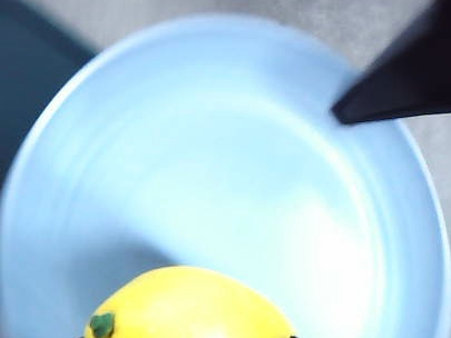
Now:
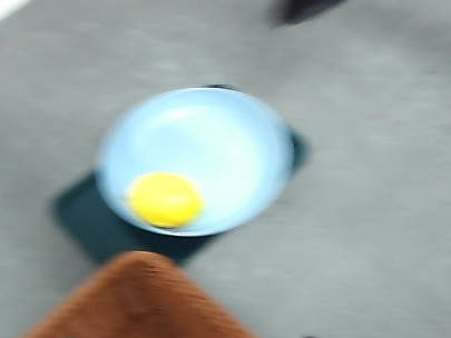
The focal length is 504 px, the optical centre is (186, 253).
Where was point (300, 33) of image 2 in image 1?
out of view
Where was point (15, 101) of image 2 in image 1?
out of view
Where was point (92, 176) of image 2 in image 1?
out of view
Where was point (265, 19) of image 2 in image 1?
out of view
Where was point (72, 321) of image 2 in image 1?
out of view
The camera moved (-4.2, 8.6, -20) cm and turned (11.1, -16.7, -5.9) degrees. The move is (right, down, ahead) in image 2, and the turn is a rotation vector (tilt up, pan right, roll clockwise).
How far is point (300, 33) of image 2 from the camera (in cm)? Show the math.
In image 1: out of view, so can't triangulate
Depth by eye ≈ 67.3 cm
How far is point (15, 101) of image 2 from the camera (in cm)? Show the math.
In image 1: out of view, so can't triangulate
Depth by eye ≈ 67.9 cm
